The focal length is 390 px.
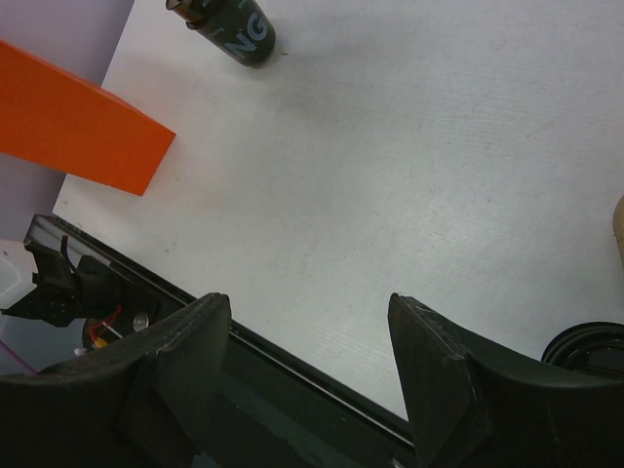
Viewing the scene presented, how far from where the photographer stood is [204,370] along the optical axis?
112mm

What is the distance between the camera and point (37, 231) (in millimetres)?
712

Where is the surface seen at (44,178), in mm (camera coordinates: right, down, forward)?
(-499, -101, 713)

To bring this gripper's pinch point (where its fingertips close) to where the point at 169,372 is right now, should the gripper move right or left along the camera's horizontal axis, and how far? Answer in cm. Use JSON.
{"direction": "left", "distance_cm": 2.8}

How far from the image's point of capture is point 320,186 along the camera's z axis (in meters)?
0.45

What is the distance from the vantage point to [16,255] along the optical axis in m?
0.42

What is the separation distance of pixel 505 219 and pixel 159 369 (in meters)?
0.34

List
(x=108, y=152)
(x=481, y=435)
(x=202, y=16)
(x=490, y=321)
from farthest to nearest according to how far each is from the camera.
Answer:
(x=108, y=152), (x=202, y=16), (x=490, y=321), (x=481, y=435)

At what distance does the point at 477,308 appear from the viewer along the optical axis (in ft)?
1.14

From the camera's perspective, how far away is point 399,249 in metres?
0.39

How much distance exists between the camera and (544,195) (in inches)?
13.30

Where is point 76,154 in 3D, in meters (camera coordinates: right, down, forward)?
(-0.293, -0.098, 0.477)

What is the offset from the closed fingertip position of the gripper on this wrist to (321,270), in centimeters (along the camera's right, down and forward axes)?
(1.5, 2.3, 27.7)

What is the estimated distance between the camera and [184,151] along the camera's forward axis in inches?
22.27

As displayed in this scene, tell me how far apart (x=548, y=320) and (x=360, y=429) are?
0.658ft

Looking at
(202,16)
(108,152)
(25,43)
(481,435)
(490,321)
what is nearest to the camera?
(481,435)

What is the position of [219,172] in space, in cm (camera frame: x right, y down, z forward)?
(-12.4, -8.3, 52.6)

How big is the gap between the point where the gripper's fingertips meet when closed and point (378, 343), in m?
0.26

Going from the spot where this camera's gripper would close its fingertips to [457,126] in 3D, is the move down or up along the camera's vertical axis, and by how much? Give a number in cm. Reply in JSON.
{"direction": "up", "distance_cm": 12.6}

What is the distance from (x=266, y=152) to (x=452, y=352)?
1.443 feet

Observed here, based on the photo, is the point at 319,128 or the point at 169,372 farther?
the point at 319,128

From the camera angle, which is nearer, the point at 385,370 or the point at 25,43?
the point at 385,370

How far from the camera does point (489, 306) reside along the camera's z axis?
342 mm

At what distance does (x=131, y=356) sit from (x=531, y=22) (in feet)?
1.48

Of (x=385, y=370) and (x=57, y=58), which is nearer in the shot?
(x=385, y=370)

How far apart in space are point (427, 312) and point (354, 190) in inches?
12.65

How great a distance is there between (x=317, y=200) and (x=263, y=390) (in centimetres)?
22.5
